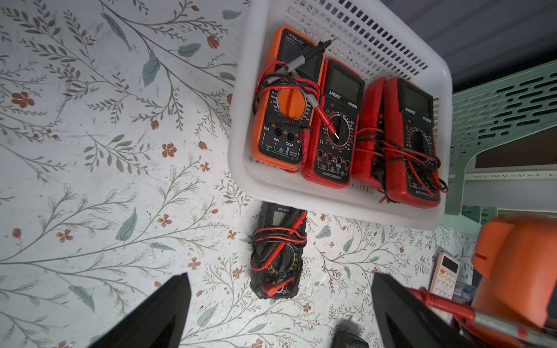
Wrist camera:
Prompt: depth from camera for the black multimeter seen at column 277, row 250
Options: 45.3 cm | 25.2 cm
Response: 25.2 cm

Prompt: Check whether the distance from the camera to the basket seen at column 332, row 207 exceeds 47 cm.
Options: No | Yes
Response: No

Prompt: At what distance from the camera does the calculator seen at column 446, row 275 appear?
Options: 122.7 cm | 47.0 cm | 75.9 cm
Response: 47.0 cm

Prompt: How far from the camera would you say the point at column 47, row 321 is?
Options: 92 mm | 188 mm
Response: 188 mm

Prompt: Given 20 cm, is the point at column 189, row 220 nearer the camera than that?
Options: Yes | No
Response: No

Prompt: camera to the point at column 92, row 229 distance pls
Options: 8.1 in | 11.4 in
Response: 8.1 in

